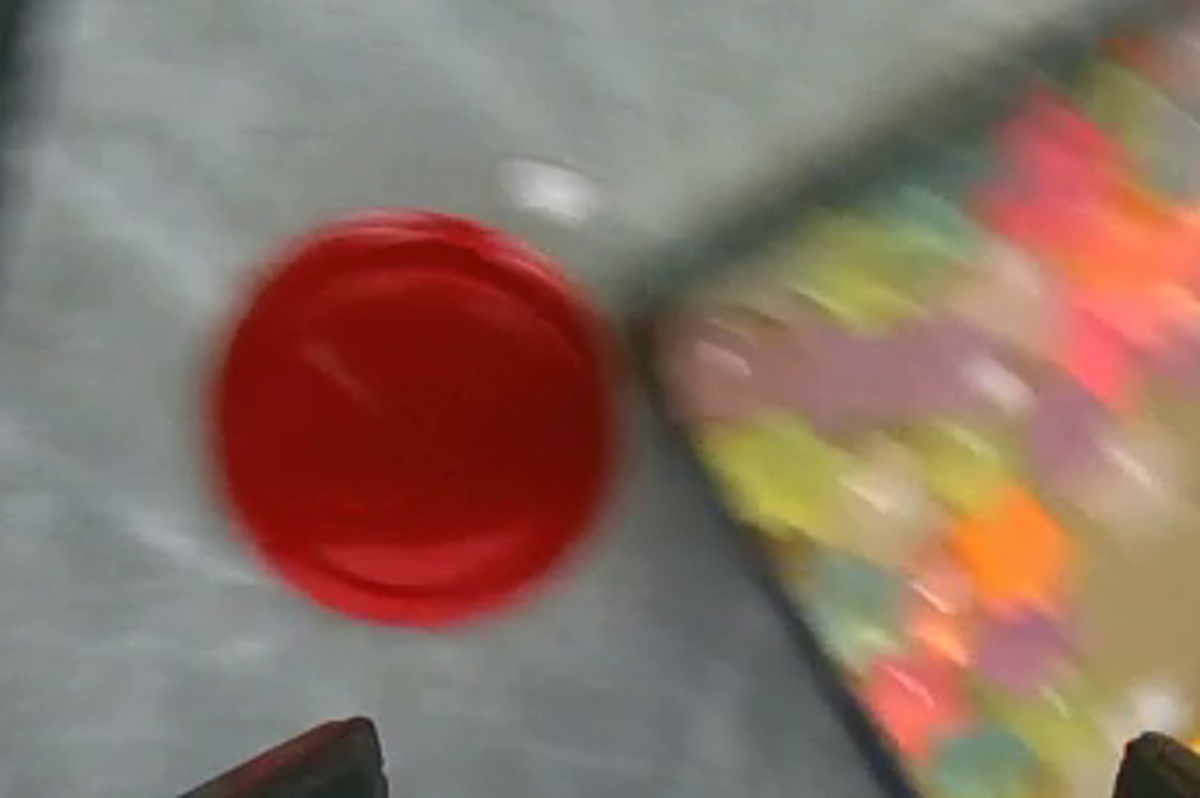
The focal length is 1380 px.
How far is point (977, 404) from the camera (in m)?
0.232
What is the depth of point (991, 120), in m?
0.222
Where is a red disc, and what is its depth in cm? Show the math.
Location: (411, 418)
Endpoints: (371, 622), (452, 217)
Apparent span = sqrt((452 - 371)^2 + (622 - 217)^2) = 413 px
Real span: about 6.4 cm
Depth = focal length * real span / apparent span = 1380 * 6.4 / 413 = 21.4 cm
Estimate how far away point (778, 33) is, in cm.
21.6
